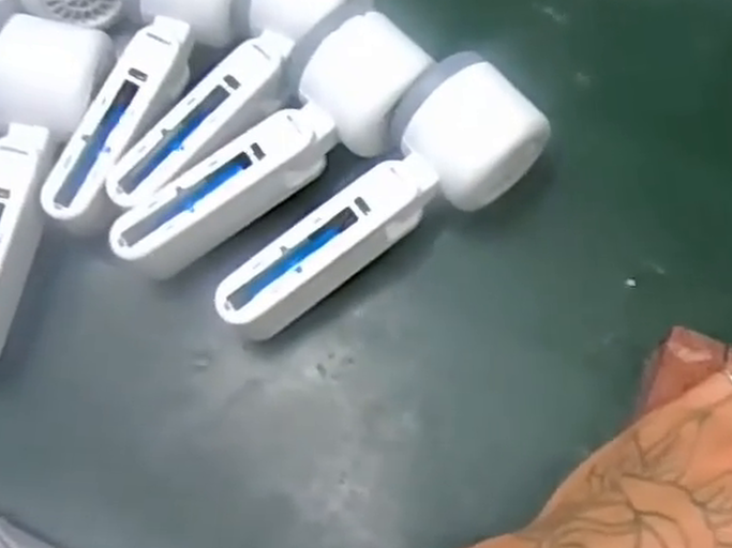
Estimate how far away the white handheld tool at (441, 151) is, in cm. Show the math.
Edge pixels: (511, 81), (251, 341)
True size across the view ~ 16.5 cm
Apparent size = sqrt((511 - 251)**2 + (341 - 81)**2) = 368 px
Focal length ~ 830 px
Distance = focal length * true size / apparent size = 830 * 16.5 / 368 = 37.2 cm
